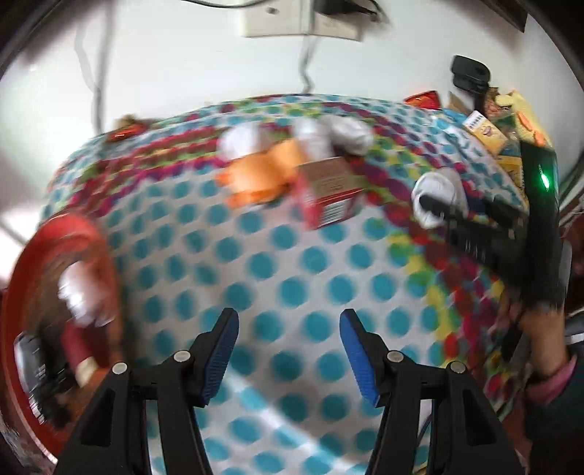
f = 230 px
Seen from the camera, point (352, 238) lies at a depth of 20.3 centimeters.
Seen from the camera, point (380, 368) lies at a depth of 6.8 centimeters.
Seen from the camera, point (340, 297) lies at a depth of 17.9 centimeters.
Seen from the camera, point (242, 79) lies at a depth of 27.3 centimeters.
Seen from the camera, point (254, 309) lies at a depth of 17.5 centimeters.
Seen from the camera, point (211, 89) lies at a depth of 27.6 centimeters.
